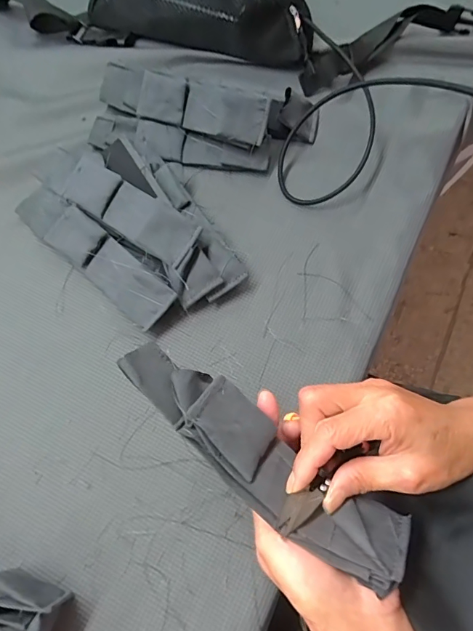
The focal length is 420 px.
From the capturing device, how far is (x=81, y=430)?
0.361m

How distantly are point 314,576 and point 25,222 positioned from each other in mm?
415

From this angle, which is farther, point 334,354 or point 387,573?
point 334,354

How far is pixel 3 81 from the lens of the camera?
1.725 feet

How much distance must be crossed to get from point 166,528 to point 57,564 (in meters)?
0.086

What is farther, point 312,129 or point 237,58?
point 237,58

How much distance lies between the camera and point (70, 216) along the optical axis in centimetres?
42.2

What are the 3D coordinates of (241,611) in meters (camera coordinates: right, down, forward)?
(0.004, 0.226, 0.315)

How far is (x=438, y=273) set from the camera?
1.401 meters

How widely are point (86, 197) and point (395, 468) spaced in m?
0.364

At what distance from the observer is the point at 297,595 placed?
0.219 metres

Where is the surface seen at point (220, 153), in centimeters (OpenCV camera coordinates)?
(-1.8, -18.0, 47.7)

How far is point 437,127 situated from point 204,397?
1.516 feet

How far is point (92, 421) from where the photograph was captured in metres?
0.364

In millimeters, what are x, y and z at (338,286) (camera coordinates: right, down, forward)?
(102, -29, 426)

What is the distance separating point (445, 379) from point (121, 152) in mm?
1189

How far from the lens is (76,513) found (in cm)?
33.5

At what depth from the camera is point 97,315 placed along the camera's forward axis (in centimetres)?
40.3

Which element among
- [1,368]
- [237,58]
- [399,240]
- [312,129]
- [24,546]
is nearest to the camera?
[24,546]

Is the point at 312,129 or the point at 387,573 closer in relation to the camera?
the point at 387,573

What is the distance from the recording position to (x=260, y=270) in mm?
429

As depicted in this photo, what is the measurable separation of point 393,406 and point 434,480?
0.049 m

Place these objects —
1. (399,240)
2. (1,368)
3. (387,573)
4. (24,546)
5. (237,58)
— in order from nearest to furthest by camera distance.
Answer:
(387,573)
(24,546)
(1,368)
(399,240)
(237,58)
